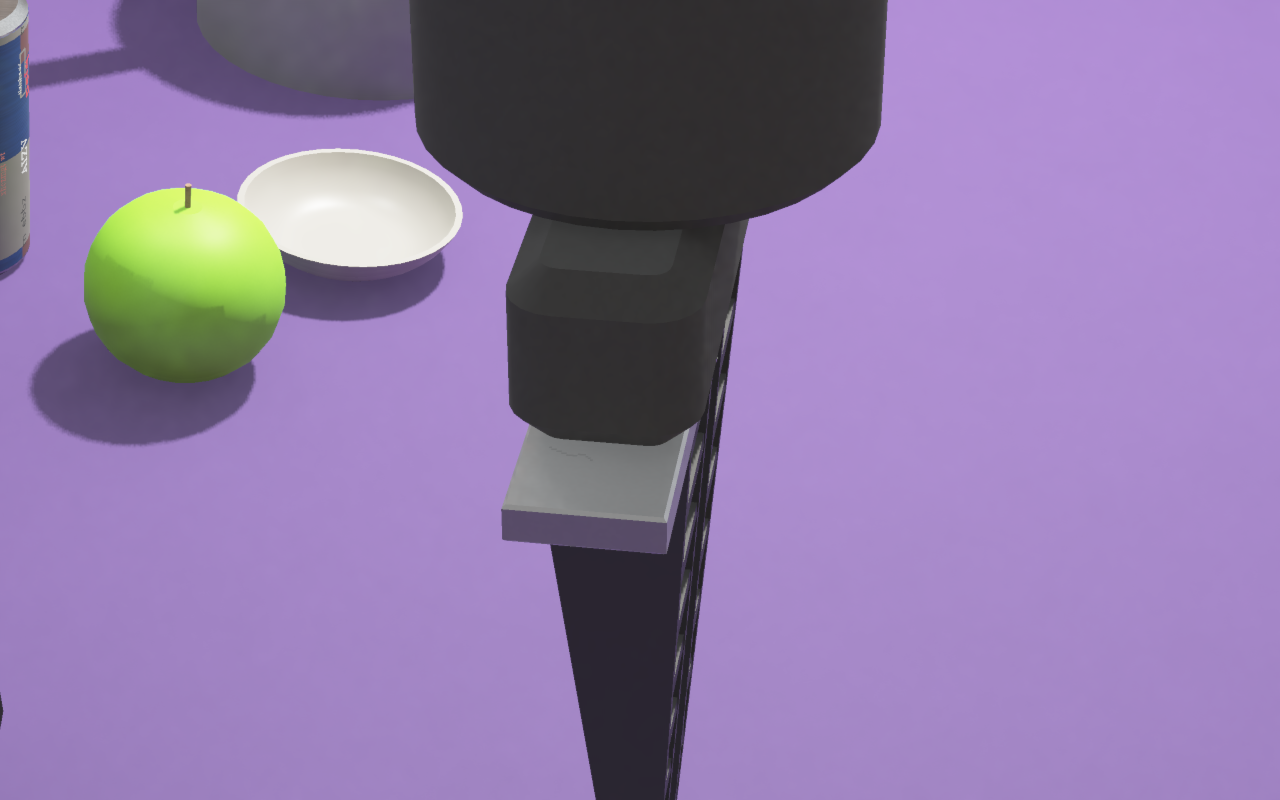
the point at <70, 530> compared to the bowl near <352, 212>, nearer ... the point at <70, 530>
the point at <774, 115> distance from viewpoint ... 35.3 cm
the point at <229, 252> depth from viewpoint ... 105.5 cm
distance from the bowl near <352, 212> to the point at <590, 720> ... 81.6 cm
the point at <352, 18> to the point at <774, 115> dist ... 95.1 cm
